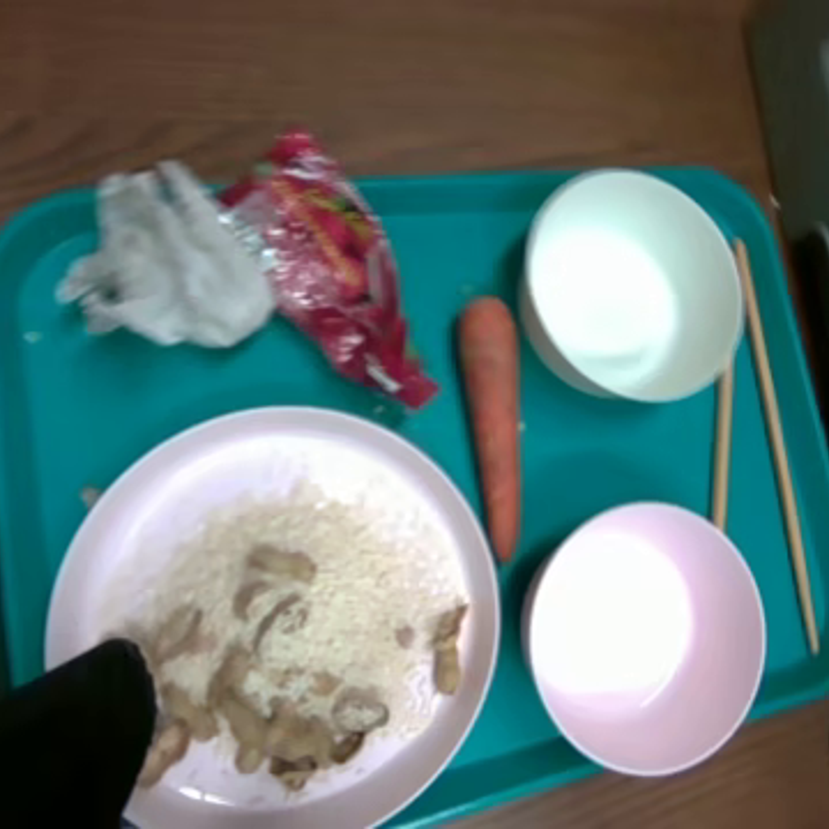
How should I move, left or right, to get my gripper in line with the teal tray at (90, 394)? left
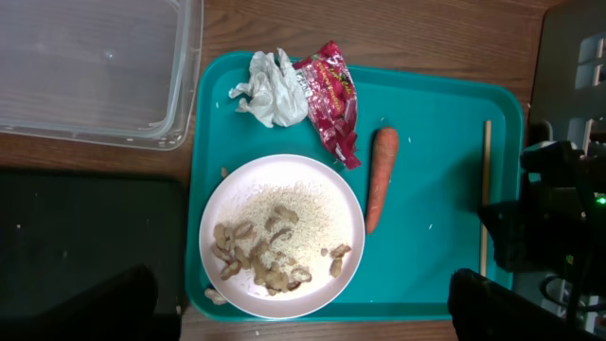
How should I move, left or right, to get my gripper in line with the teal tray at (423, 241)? right
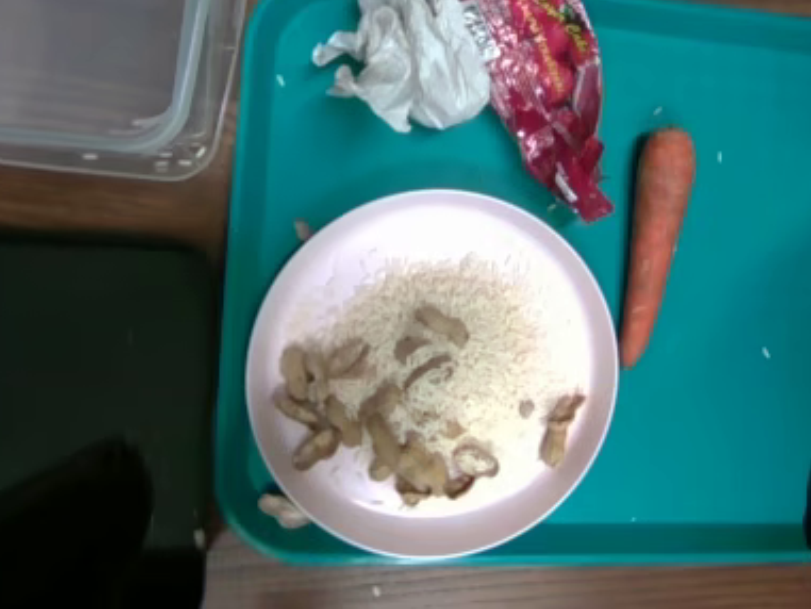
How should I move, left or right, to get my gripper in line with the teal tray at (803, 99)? right
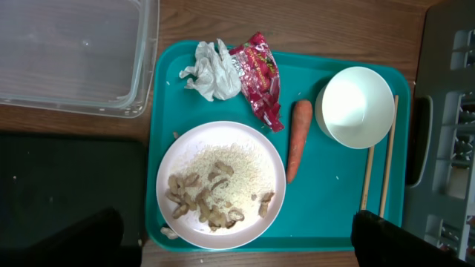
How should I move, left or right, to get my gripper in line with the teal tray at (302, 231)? right
